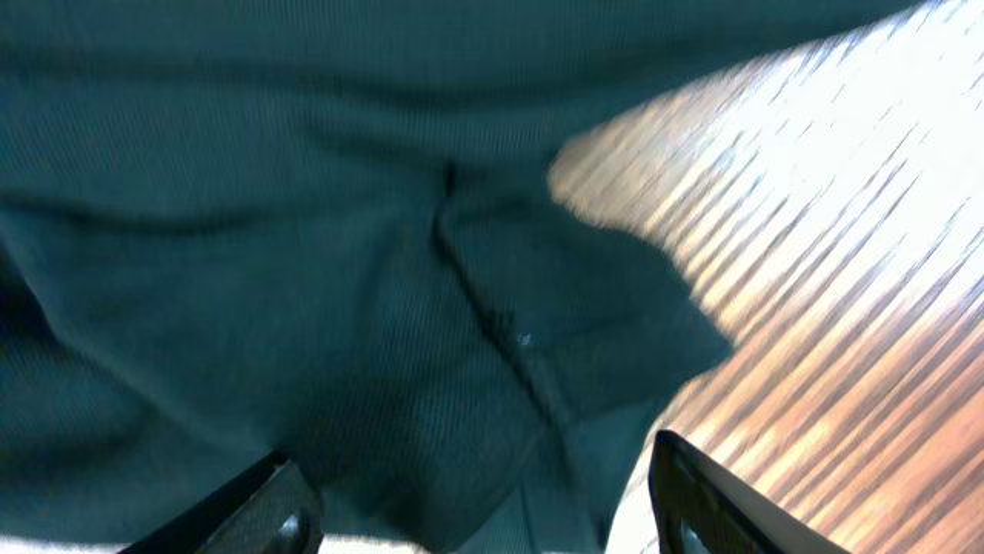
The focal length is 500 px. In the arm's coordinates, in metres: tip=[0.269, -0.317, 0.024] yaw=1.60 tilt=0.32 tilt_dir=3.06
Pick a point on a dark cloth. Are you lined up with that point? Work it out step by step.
Dark cloth: at (305, 282)
Spot straight below the gripper: (486, 423)
Offset right in the picture ~ -0.039 m
Offset up in the picture ~ 0.030 m
Picture right, in the arm's axes = (cos(yaw), sin(yaw)) = (cos(1.60), sin(1.60)) = (-0.029, 1.000)
Picture up, in the arm's axes = (-sin(yaw), cos(yaw)) = (-1.000, -0.029)
Move = offset right * picture right + offset up * picture up = -0.039 * (-0.029, 1.000) + 0.030 * (-1.000, -0.029) = (-0.029, -0.040) m
Goal = tip + move = (0.269, -0.317) + (-0.029, -0.040) = (0.240, -0.357) m
Length of the move = sqrt((-0.029)**2 + (-0.040)**2) = 0.049 m
Lined up (within 0.02 m)? 0.049 >= 0.02, so no
